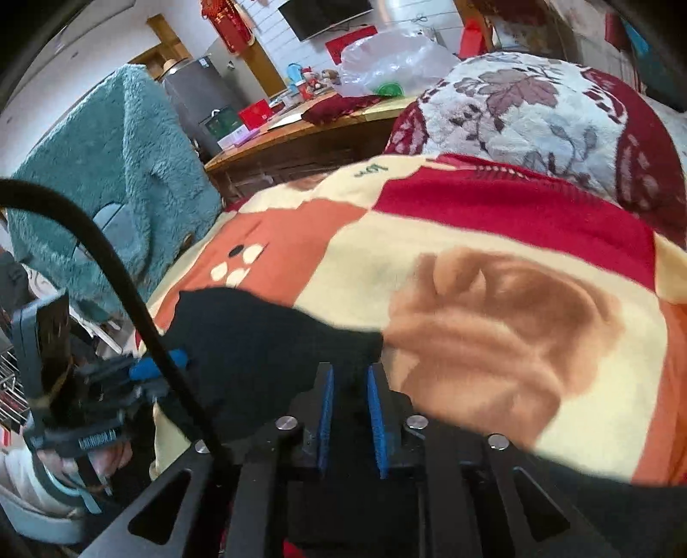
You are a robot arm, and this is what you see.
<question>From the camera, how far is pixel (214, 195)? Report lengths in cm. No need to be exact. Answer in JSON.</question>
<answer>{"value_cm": 45}</answer>
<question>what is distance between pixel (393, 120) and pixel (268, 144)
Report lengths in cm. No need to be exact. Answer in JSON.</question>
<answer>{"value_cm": 53}</answer>
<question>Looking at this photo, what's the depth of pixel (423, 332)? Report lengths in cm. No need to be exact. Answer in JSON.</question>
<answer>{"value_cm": 18}</answer>
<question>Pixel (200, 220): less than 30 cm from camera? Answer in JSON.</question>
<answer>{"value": false}</answer>
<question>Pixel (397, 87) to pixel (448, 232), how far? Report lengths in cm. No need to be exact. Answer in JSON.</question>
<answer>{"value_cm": 58}</answer>
